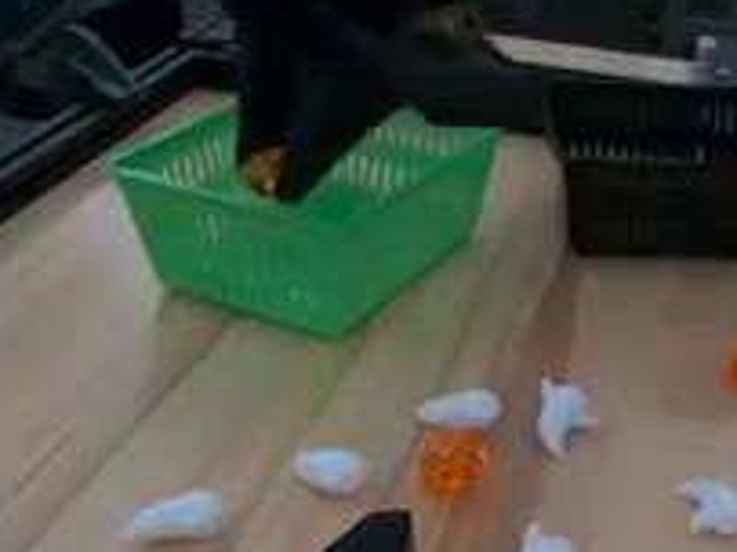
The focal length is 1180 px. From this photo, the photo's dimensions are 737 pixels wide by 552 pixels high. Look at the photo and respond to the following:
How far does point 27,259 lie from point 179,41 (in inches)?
9.61

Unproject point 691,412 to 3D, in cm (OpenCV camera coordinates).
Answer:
(12.3, 5.2, 43.6)

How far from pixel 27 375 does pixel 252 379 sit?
0.265ft

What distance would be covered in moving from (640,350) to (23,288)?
256mm

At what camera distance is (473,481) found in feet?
1.32

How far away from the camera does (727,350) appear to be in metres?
0.48

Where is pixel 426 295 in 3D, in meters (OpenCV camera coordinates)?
(0.027, 0.009, 0.520)

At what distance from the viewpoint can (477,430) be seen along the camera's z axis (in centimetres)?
42.8

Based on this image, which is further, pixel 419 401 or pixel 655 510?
pixel 419 401

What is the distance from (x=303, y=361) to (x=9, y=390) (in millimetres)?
104

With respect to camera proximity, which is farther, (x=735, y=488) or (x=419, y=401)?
(x=419, y=401)

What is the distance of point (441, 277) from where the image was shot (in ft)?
1.75

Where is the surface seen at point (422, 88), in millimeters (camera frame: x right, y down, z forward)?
(19, -61, 397)

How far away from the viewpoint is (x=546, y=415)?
427 millimetres

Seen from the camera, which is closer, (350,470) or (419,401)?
(350,470)

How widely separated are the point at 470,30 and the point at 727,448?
175 millimetres

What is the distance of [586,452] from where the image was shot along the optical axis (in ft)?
1.36

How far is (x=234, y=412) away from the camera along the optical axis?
441 millimetres

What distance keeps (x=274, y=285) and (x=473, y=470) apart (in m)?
0.12

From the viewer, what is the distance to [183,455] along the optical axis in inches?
16.48

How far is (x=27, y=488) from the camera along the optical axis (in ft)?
1.32
